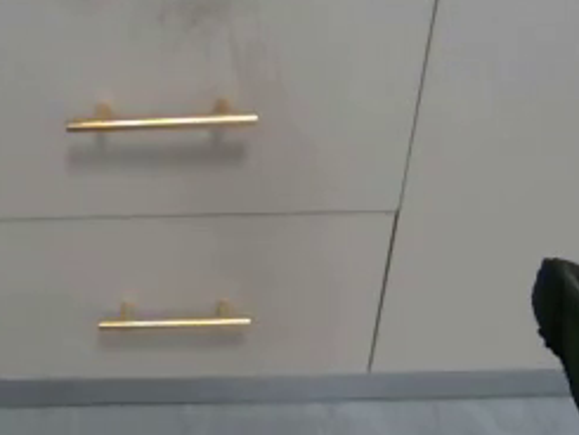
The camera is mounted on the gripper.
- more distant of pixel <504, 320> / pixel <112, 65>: pixel <504, 320>
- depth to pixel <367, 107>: 65.9cm
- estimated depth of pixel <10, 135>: 63.0cm
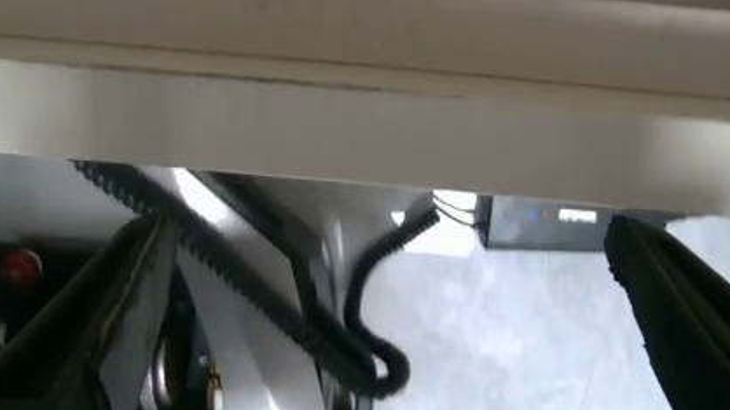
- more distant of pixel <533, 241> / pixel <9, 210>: pixel <533, 241>
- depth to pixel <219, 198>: 41.5cm
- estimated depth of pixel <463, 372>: 80.5cm
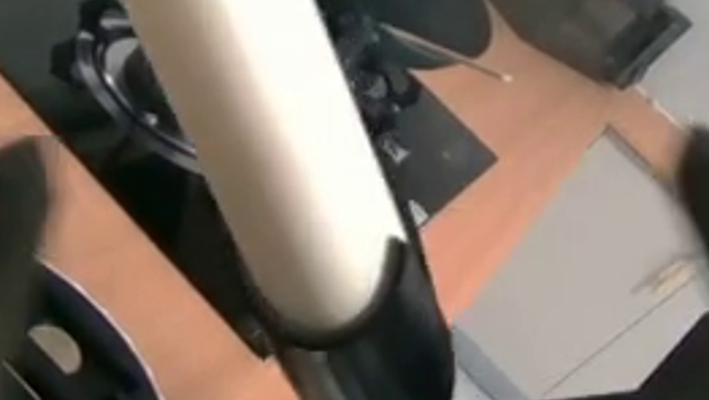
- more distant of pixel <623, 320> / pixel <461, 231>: pixel <623, 320>
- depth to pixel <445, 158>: 111.6cm
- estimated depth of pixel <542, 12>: 175.7cm
